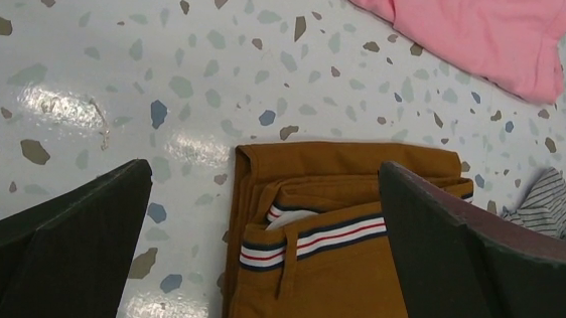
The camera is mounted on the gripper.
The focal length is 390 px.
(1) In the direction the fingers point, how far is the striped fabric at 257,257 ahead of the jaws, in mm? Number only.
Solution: 17
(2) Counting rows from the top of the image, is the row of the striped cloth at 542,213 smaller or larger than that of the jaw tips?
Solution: larger
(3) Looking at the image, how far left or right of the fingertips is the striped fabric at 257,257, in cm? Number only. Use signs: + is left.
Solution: 1.0
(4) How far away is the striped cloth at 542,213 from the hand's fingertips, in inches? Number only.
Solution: 17.0
